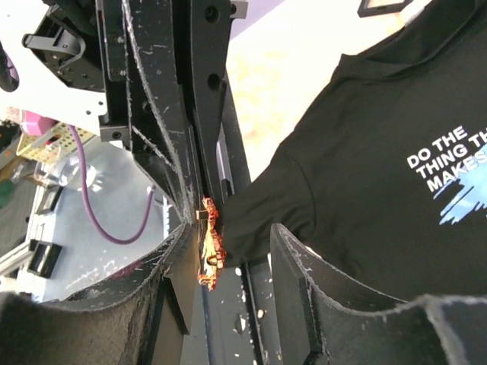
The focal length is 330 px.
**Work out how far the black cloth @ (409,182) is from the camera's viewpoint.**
345 millimeters

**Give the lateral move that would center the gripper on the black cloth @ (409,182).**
182 millimeters to the right

